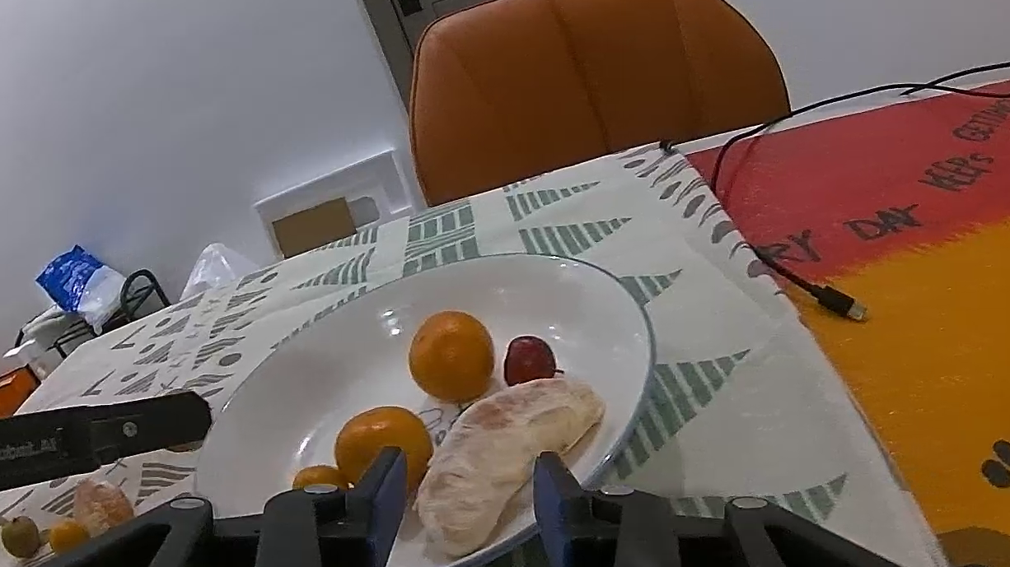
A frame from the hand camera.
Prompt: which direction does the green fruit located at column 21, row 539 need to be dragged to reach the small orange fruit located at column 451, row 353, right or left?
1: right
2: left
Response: 1

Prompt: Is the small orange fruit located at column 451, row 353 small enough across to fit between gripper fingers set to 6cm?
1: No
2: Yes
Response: 2

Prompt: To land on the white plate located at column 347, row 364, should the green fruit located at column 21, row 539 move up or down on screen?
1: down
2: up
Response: 2

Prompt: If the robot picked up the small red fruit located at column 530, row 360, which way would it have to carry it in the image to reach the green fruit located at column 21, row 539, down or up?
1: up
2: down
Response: 2

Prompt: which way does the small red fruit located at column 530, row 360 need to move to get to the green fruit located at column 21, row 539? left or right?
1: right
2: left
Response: 2

